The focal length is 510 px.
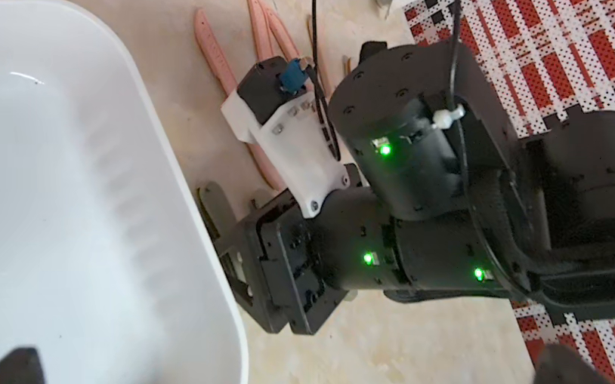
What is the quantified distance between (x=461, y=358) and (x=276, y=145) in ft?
1.318

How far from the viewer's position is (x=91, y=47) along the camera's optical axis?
29.1 cm

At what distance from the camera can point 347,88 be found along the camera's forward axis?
0.254 m

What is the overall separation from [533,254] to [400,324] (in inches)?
12.75

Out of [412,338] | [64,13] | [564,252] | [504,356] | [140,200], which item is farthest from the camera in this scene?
[504,356]

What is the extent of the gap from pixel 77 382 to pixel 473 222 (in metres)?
0.223

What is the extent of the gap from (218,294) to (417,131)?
150 millimetres

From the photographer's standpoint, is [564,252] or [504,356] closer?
[564,252]

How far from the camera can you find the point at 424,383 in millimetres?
549

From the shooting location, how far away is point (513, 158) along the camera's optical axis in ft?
0.791

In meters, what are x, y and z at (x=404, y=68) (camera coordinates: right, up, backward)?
(0.046, 0.056, -0.237)

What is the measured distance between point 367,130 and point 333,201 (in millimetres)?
92

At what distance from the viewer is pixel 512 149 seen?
245mm

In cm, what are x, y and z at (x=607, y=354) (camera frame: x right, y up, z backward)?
(41.1, -19.9, -77.6)

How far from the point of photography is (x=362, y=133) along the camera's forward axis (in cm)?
23.1

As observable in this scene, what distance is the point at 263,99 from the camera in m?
0.311

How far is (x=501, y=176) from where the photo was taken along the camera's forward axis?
231mm

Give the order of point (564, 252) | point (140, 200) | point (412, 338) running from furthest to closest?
point (412, 338), point (140, 200), point (564, 252)

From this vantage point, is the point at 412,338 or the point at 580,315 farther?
the point at 412,338

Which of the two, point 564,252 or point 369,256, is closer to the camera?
point 564,252

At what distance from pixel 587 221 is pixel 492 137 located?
0.167 ft

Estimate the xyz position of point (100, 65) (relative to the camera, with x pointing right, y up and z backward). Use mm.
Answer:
(-126, 73, -298)

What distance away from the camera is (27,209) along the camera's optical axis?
29.2 centimetres
